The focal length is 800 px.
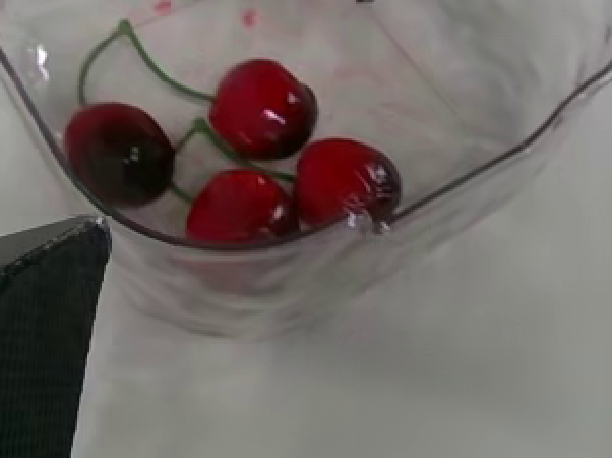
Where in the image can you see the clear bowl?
(491, 84)

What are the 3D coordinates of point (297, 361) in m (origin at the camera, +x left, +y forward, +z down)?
(0.002, 0.222, 0.036)

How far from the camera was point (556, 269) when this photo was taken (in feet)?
0.792

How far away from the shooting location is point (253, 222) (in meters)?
0.219

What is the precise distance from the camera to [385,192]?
226 millimetres

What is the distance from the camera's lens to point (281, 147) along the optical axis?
0.239m

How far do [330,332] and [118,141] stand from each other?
80mm

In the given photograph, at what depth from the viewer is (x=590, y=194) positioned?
25.6 cm

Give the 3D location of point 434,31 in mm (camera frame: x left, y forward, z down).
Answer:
(-45, 280, -70)

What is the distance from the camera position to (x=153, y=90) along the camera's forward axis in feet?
0.846

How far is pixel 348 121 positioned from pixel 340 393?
89mm

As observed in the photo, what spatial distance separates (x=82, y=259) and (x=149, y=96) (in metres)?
0.172

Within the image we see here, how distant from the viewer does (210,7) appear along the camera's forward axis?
275 millimetres

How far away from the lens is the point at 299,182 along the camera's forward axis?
0.230 meters

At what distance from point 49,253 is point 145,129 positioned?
151 millimetres
